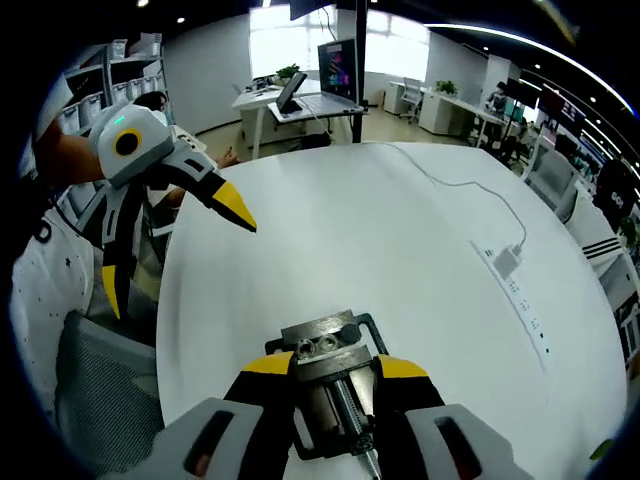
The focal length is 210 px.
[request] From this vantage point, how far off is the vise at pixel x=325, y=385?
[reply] 0.19 meters.
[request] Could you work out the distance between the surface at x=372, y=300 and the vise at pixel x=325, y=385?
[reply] 0.13 meters.
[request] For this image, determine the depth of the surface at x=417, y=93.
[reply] 2.66 meters.
